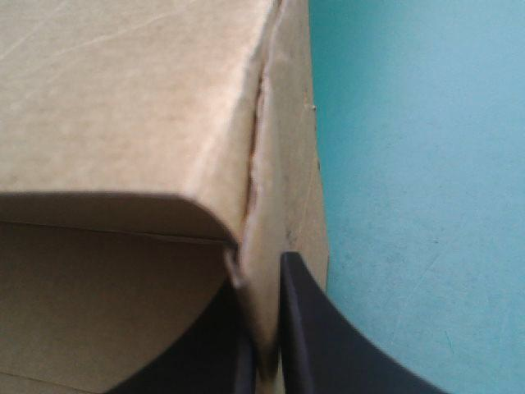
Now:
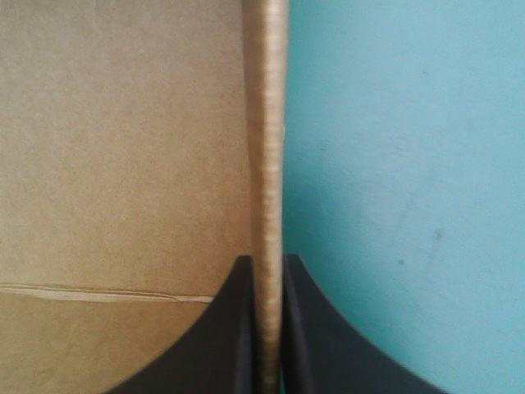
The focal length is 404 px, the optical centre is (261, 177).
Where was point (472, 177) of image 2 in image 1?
out of view
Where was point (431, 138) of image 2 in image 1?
out of view
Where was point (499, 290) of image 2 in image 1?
out of view
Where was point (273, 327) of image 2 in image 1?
moved
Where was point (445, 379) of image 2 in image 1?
out of view
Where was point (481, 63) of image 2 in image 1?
out of view
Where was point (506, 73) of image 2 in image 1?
out of view
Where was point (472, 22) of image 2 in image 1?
out of view
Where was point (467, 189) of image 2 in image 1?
out of view
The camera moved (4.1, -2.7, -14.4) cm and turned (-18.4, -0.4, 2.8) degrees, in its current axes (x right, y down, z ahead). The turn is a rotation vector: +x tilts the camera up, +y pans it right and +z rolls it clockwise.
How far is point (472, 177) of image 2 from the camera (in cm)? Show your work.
Same point in image 1: out of view, so can't triangulate
Depth: about 34.7 cm
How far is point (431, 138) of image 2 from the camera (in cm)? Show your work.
Same point in image 1: out of view, so can't triangulate
Depth: about 36.1 cm
